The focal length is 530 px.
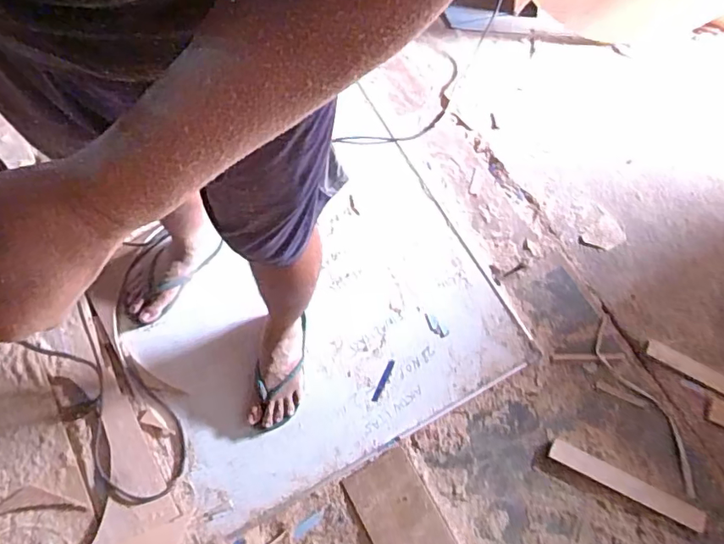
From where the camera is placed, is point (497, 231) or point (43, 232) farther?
point (497, 231)

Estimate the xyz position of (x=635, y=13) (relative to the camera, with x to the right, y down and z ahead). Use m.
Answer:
(0.780, -0.738, 1.524)

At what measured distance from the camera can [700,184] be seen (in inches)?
53.60

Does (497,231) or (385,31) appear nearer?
(385,31)

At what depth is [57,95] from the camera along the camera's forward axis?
46.9cm

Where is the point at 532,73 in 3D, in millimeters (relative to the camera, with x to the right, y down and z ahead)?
(486, -567, 1523)

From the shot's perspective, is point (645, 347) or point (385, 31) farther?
point (645, 347)

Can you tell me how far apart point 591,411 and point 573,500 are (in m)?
0.179

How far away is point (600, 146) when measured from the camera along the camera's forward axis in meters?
1.431

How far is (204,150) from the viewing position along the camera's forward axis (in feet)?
0.901

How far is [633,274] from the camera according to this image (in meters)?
1.237

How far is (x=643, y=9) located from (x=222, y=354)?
4.904 ft

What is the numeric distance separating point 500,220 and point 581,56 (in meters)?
0.656

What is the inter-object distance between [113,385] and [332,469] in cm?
45.4

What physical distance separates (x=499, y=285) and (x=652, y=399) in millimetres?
384

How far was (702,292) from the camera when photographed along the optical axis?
122.7 cm

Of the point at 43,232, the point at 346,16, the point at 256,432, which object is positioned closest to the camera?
the point at 346,16

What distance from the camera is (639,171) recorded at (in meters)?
1.386

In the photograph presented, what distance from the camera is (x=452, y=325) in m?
1.140

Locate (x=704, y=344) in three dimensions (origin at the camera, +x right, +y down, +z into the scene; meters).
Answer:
(0.737, 0.156, 1.147)

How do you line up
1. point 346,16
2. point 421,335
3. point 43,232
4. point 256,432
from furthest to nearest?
1. point 421,335
2. point 256,432
3. point 43,232
4. point 346,16

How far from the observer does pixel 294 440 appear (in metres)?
1.031

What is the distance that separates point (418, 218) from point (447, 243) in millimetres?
90
